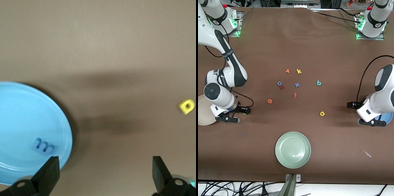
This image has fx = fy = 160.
The lateral correction needed for the round sky-blue plate seen at (12, 126) is to the left.
In the eye-in-hand camera, the up/down gap between the gripper's aim and the round sky-blue plate seen at (12, 126) is 0.1 inches up.
